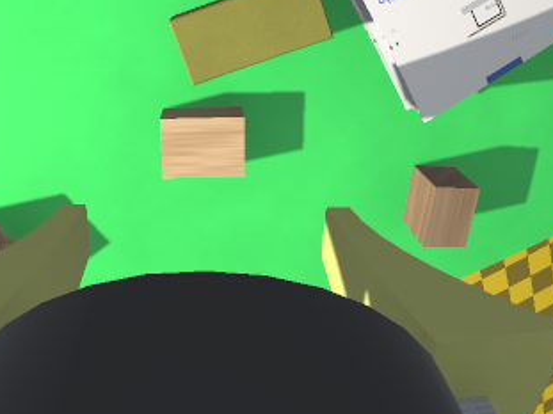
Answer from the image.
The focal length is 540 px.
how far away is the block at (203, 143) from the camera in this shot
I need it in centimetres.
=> 20.9 centimetres
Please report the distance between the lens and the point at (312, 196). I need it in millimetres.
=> 243 millimetres
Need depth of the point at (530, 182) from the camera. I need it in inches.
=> 10.1 inches
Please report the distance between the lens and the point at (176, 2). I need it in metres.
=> 0.201 metres
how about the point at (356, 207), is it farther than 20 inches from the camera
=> no
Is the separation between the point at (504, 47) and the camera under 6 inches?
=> no
